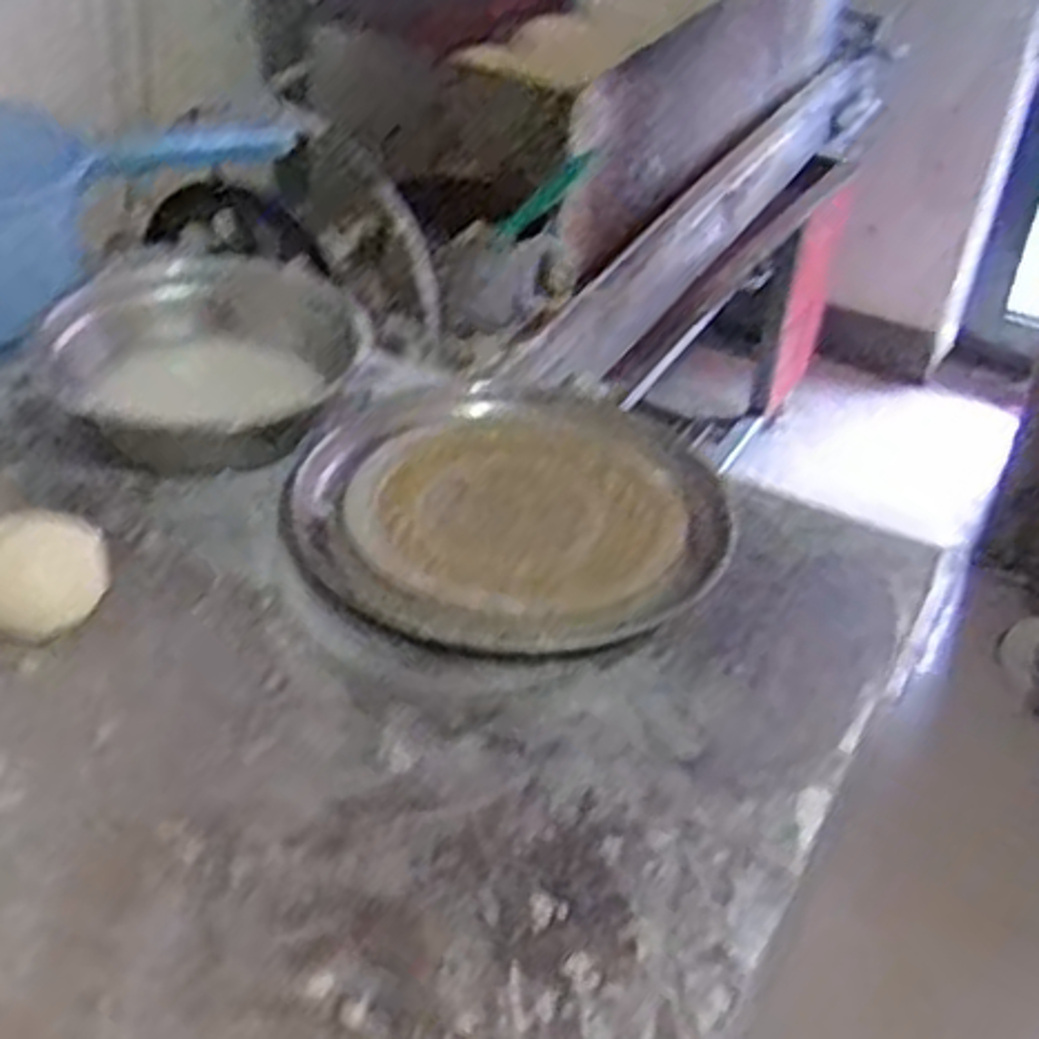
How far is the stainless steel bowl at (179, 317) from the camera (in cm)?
77.1
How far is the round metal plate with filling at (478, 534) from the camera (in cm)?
73.9
